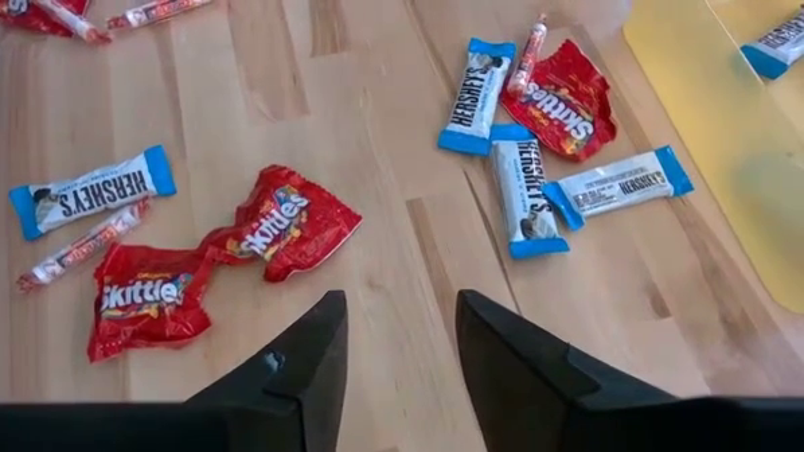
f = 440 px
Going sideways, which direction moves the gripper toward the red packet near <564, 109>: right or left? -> right
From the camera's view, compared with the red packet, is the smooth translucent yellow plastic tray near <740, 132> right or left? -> right
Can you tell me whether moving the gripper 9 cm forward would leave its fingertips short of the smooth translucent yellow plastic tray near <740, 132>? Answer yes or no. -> yes
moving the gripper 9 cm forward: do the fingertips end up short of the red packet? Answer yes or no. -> yes
